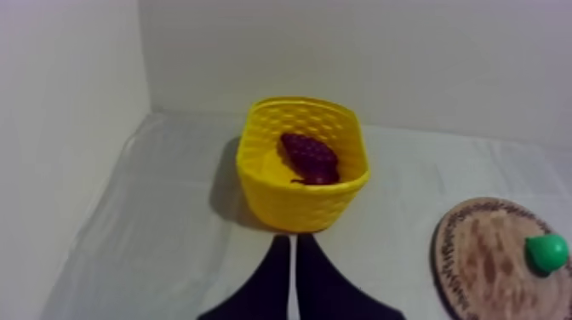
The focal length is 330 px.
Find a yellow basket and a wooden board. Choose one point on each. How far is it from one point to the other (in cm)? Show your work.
Yellow basket: pixel (299, 208), depth ~ 45.4 cm
Wooden board: pixel (493, 290), depth ~ 41.7 cm
Offset in the image plane ~ 34.1 cm
Depth offset = 45.4 - 41.7 = 3.7 cm
Straight-line distance = sqrt(offset in the image plane**2 + depth offset**2) = sqrt(34.1**2 + 3.7**2) = 34.3 cm
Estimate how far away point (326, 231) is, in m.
0.516
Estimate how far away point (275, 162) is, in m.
0.624
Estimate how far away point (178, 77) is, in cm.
72.1
